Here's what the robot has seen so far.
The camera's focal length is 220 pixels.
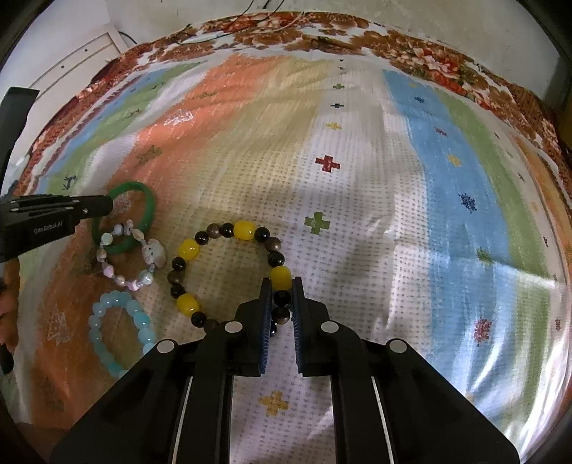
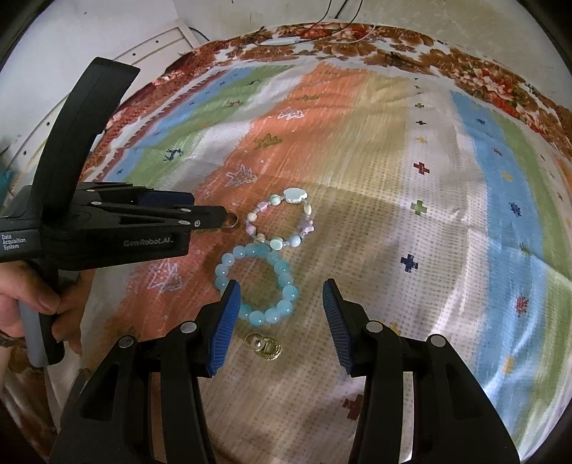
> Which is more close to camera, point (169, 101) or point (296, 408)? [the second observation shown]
Point (296, 408)
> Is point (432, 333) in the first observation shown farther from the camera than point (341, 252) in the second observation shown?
No
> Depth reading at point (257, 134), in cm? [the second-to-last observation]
19.7 centimeters
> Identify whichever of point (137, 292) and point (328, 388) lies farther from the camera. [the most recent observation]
Point (137, 292)
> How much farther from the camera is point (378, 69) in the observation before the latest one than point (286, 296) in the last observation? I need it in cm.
15.3 centimeters
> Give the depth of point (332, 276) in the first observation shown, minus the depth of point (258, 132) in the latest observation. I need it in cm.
-15.6 centimeters
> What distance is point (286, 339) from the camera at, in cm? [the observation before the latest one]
11.0 centimeters
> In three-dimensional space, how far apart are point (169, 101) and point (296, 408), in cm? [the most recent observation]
69.0 centimeters
